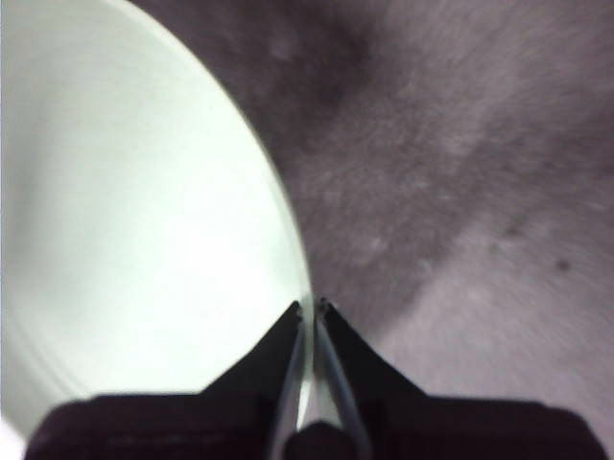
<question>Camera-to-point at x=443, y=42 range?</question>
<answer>16.3 centimeters</answer>
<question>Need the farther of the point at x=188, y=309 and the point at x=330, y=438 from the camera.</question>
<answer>the point at x=188, y=309</answer>
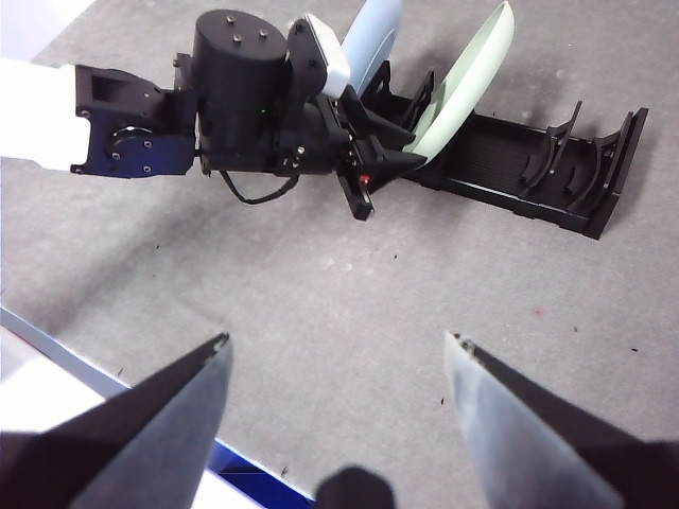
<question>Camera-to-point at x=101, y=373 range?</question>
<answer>53.2 centimeters</answer>
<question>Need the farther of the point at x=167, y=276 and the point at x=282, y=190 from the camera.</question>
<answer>the point at x=167, y=276</answer>
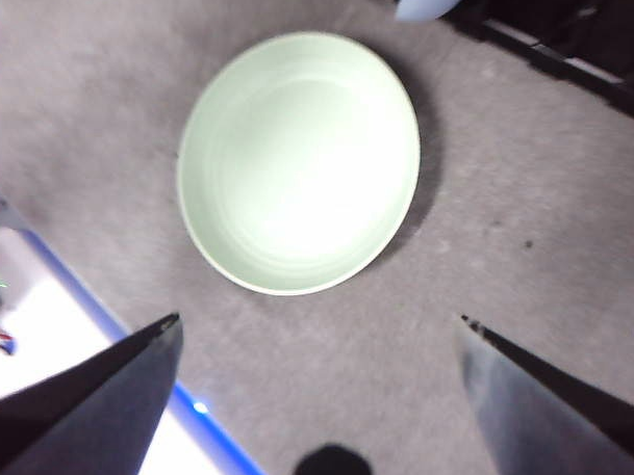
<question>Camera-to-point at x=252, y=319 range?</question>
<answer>38.2 centimeters</answer>
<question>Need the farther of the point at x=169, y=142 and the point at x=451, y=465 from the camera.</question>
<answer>the point at x=169, y=142</answer>
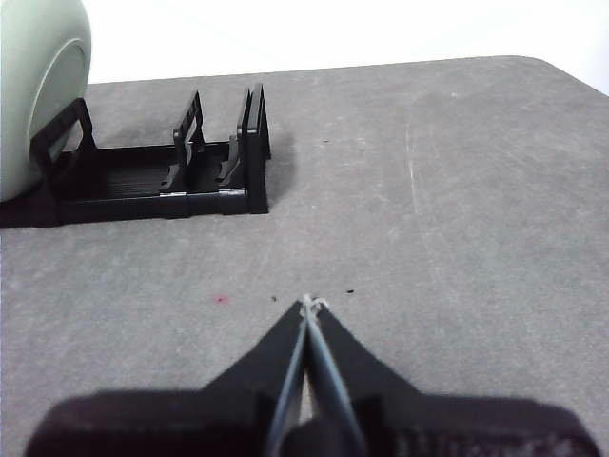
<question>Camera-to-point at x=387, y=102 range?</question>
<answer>57.5 centimeters</answer>
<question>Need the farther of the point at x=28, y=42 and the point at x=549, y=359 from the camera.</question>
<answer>the point at x=28, y=42</answer>
